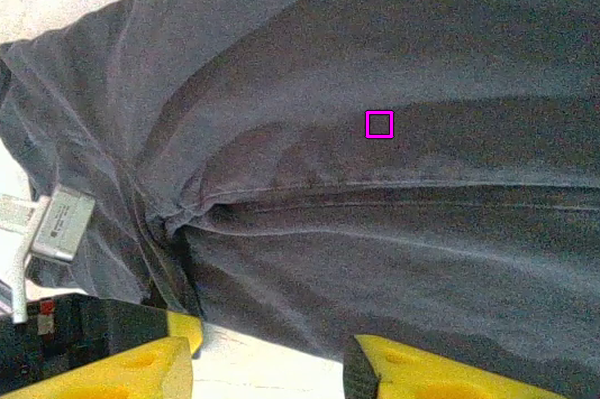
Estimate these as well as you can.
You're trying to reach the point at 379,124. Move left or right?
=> The point at 379,124? right.
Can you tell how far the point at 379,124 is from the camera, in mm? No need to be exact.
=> Somewhere near 193 mm.
